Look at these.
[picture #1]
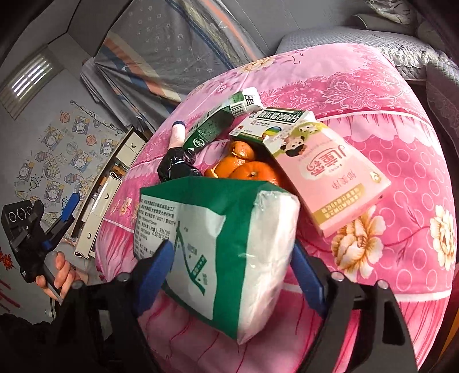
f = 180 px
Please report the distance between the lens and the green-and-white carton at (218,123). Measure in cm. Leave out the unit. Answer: 25.5
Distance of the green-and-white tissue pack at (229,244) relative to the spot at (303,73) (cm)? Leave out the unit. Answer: 34.4
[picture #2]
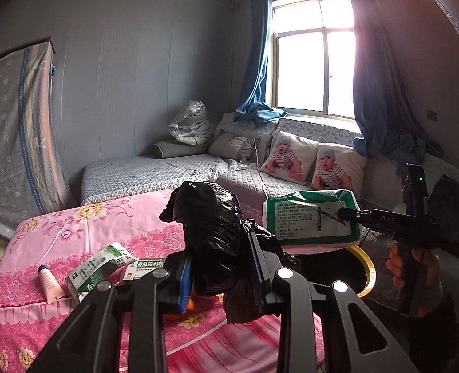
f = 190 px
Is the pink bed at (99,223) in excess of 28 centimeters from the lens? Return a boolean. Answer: True
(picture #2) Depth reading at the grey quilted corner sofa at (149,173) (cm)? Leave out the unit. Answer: 132.9
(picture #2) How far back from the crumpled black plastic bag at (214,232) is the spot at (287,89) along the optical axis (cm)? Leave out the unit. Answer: 190.5
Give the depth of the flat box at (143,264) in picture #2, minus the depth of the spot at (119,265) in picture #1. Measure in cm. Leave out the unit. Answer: 8.5
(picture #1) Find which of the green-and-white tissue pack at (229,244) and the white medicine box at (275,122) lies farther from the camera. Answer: white medicine box
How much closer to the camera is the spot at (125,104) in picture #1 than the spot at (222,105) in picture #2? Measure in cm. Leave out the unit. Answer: 62.0
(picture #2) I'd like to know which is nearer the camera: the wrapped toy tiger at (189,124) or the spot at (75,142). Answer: spot at (75,142)
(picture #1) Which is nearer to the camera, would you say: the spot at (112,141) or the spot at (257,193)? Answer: spot at (257,193)
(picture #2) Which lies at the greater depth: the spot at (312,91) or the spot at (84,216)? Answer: spot at (312,91)
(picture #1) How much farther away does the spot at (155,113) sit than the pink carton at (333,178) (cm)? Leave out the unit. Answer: 176.2
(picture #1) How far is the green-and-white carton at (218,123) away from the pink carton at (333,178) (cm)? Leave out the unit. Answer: 20.0
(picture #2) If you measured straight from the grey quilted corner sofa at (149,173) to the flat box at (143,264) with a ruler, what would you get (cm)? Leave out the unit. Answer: 111.8
